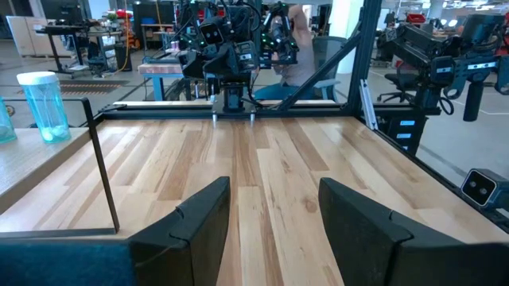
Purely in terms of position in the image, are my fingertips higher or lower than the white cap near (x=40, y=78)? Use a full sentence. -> The fingertips are lower in the image.
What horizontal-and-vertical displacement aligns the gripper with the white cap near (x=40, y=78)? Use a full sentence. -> To center the white cap near (x=40, y=78) on the tool axis, the gripper moves 19.8 centimetres to the left and 3.5 centimetres up.
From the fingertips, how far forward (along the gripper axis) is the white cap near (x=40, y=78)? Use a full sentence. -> The forward distance from the fingertips along the gripper's axis to the white cap near (x=40, y=78) is 13.0 centimetres.
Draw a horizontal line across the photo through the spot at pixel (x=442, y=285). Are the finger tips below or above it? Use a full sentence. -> In the photo, the finger tips are above the spot at pixel (x=442, y=285).
